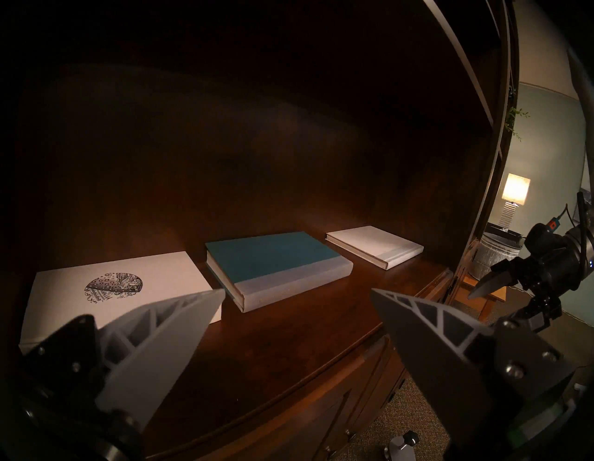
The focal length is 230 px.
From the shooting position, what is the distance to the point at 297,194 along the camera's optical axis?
512mm

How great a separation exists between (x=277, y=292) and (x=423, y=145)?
0.61 metres

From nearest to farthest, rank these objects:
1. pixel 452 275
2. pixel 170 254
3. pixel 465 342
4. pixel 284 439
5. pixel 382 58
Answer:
pixel 465 342 < pixel 284 439 < pixel 382 58 < pixel 170 254 < pixel 452 275

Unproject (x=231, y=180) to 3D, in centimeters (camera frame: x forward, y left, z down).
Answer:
(39.7, 11.6, -9.2)

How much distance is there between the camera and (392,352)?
1.261 ft

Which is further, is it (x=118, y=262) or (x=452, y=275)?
(x=452, y=275)

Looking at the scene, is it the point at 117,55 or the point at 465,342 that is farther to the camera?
the point at 117,55

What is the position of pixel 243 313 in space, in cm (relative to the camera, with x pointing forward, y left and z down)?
(30.7, 7.3, 11.3)

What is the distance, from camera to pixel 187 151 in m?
0.33

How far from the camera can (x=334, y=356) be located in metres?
0.26

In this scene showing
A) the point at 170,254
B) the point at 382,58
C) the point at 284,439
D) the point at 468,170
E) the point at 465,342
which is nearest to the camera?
the point at 465,342

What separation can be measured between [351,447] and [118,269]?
1012 mm

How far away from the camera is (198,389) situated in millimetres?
196

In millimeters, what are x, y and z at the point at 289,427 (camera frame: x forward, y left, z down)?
(202, 7, 198)

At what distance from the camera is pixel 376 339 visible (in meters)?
0.31

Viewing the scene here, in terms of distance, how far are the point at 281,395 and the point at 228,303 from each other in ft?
0.49

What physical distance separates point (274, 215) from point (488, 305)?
1445mm

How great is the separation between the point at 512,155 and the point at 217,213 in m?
3.19

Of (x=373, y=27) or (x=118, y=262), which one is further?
(x=118, y=262)

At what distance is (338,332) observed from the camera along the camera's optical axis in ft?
0.99

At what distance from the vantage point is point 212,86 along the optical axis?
1.040 feet

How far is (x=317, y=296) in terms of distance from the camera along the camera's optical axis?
0.37 metres

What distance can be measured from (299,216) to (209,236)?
0.22 meters
